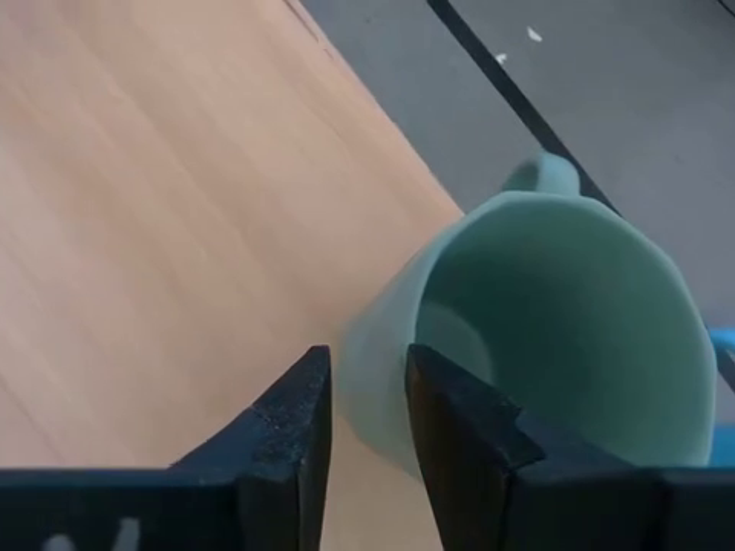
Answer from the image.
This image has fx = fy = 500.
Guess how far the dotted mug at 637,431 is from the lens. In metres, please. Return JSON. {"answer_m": null}
